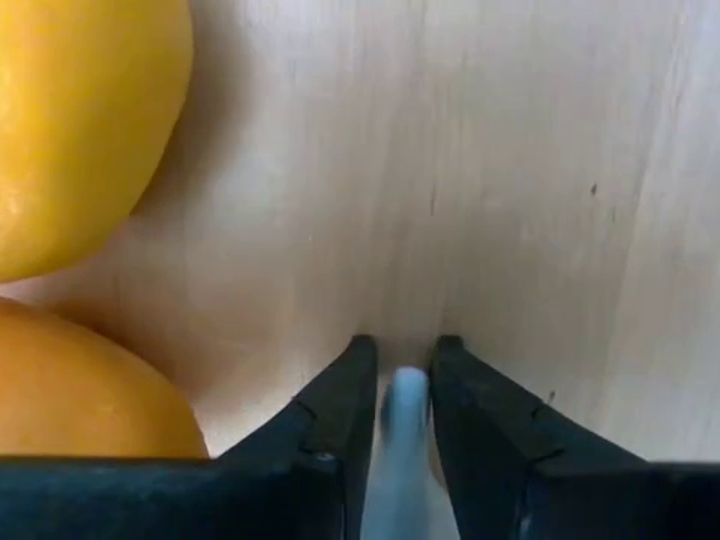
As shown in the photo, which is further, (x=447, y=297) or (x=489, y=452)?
(x=447, y=297)

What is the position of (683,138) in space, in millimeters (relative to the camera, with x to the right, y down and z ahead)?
(56, -23, 83)

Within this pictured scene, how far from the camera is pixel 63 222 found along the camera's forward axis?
0.068 meters

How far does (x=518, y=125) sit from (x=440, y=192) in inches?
0.67

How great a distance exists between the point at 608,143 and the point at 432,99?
1.23 inches

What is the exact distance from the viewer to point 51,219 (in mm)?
67

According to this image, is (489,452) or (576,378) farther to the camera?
(576,378)

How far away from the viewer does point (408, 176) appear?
0.279 feet

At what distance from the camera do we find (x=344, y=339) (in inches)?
3.75

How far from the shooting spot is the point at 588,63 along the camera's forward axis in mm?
79

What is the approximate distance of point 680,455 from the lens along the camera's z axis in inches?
4.13

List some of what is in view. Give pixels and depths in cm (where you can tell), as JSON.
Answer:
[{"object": "lemon", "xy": [12, 122], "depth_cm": 6.0}, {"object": "orange", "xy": [12, 405]}]

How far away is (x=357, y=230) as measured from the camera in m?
0.088

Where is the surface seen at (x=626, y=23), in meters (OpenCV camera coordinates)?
(0.043, -0.039, 0.077)

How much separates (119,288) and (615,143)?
93 mm

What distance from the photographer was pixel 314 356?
9.7 cm

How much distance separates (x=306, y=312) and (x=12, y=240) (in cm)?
4.8
